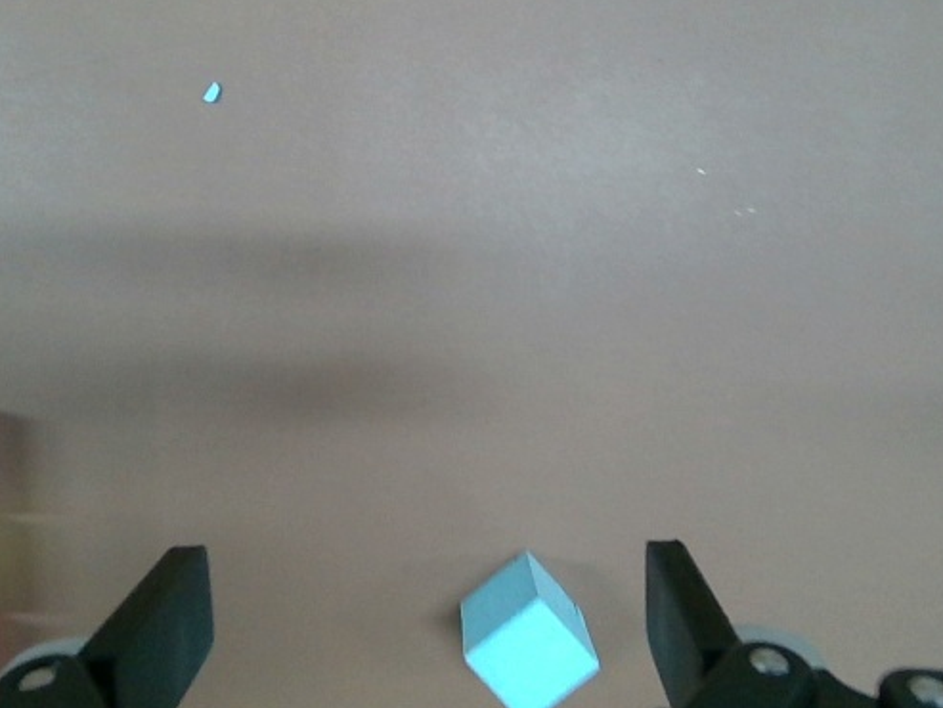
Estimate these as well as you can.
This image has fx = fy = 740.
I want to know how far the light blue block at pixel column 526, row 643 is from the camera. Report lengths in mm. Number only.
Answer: 433
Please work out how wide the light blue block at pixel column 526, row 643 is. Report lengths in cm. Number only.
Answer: 7.2
